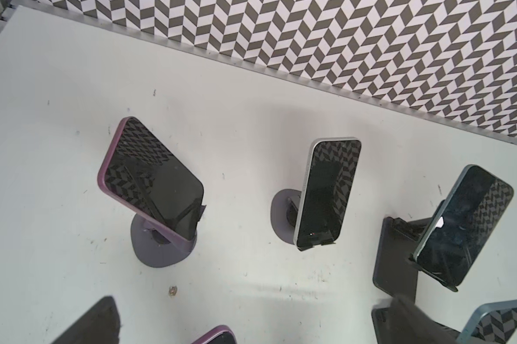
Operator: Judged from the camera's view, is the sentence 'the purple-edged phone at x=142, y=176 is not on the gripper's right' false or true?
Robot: true
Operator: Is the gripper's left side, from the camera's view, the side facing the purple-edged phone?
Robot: yes
